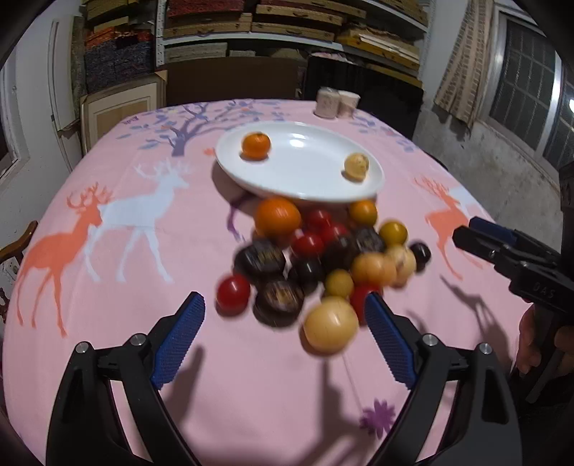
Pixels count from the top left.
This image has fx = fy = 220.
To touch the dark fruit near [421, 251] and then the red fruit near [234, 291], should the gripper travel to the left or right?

left

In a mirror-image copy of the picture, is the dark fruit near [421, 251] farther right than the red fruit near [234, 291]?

no

